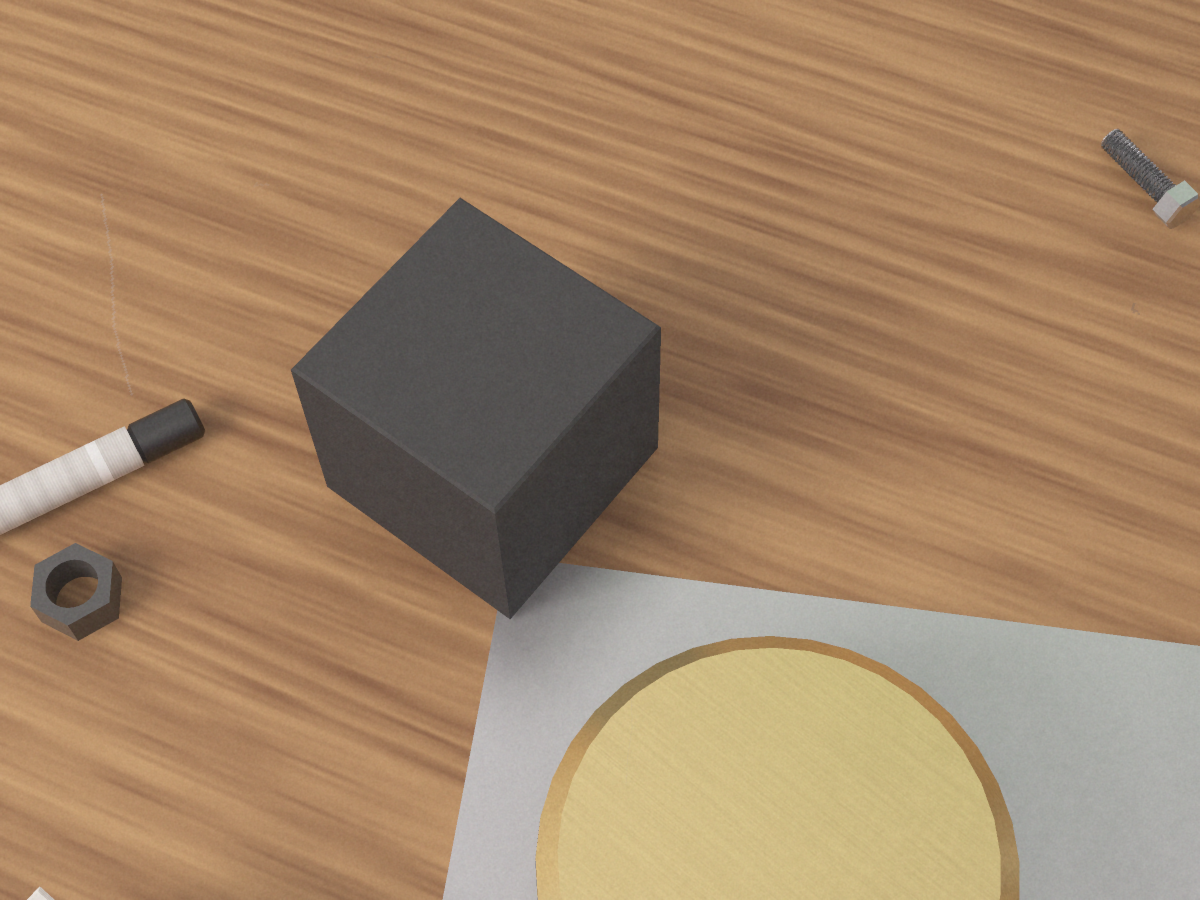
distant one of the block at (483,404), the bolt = The bolt.
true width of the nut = 0.018 meters.
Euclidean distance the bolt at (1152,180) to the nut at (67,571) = 0.255 meters.
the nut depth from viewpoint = 0.392 meters.
